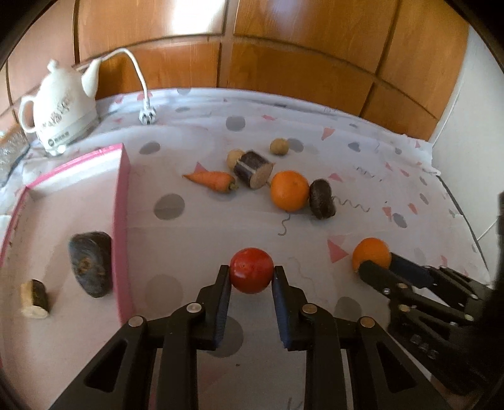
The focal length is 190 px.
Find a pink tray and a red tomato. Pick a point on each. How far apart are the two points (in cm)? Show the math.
Pink tray: pixel (121, 202), depth ≈ 14.7 cm
Red tomato: pixel (250, 270), depth ≈ 10.8 cm
Offset across the image ≈ 12.5 cm
Depth offset = 14.7 − 10.8 = 3.9 cm
Straight-line distance = √(offset across the image² + depth offset²) = √(12.5² + 3.9²) = 13.1 cm
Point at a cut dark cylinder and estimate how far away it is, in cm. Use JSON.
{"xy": [253, 169], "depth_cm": 18.5}
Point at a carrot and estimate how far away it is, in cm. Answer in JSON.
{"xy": [211, 180], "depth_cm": 18.7}
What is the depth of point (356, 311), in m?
0.135
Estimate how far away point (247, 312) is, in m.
0.126
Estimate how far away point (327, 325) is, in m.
0.064
